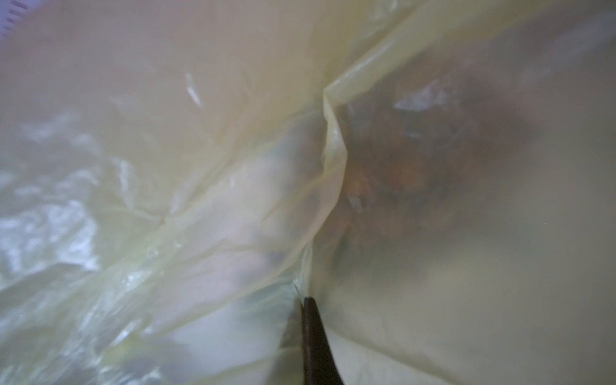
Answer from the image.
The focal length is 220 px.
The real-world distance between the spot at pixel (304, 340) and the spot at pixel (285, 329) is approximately 9.4 centimetres.
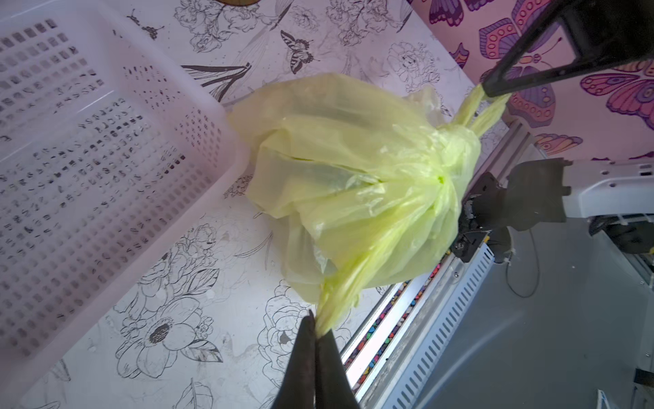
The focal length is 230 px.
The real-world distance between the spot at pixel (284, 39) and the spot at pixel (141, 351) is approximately 50.7 centimetres.
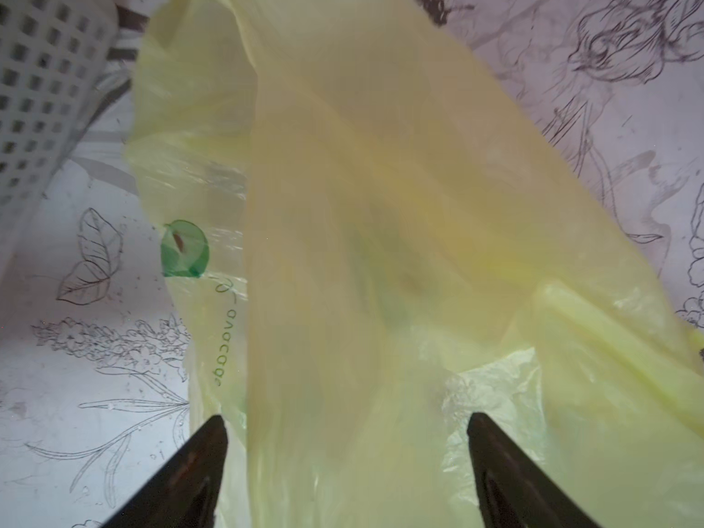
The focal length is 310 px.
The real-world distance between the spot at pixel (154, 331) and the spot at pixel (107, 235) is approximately 6.6 centimetres.
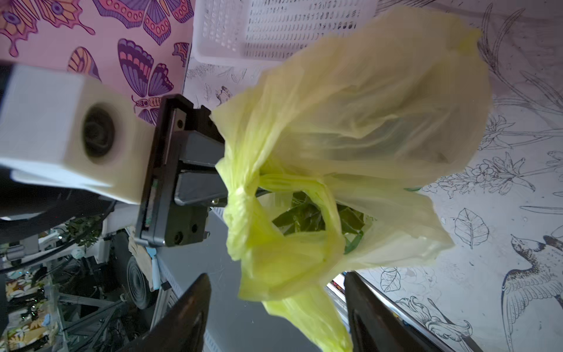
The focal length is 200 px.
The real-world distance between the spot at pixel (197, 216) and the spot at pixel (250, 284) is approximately 7.8 centimetres.
